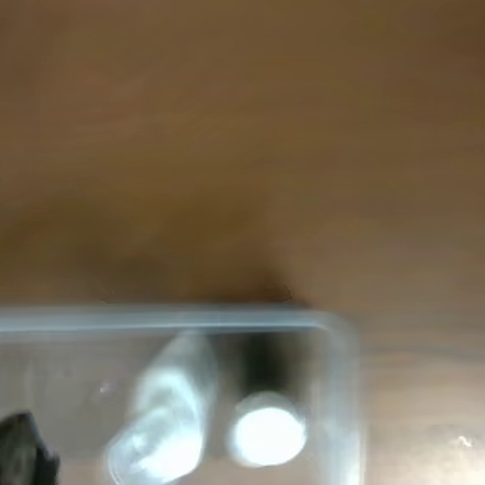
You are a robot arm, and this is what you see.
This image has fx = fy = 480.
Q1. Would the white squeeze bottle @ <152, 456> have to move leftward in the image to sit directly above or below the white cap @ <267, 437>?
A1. no

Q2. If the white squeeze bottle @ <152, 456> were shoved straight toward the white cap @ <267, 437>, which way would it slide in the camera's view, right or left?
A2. right

